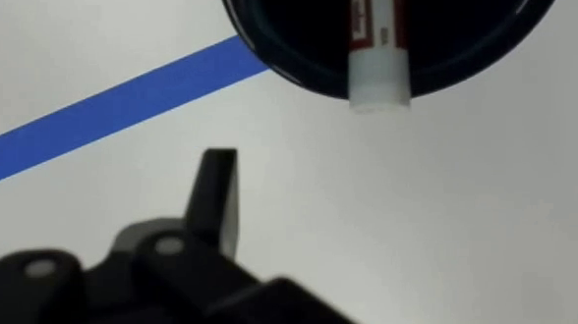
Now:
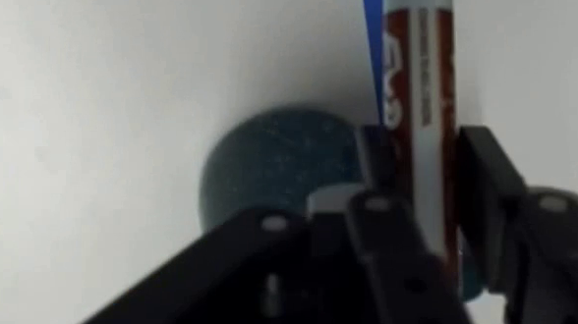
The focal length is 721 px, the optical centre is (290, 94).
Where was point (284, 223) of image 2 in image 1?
on the gripper
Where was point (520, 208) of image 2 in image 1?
on the gripper
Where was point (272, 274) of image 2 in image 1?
on the gripper
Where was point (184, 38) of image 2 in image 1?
out of view
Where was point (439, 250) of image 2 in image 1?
on the gripper
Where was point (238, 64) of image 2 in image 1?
out of view
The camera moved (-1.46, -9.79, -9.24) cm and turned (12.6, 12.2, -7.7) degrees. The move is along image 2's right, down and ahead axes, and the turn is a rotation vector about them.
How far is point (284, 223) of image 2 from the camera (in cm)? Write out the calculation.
Match in image 1: it moves with the camera, so can't triangulate
Estimated depth: about 12.0 cm
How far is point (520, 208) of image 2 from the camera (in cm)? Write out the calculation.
Match in image 1: it moves with the camera, so can't triangulate
Estimated depth: about 12.9 cm
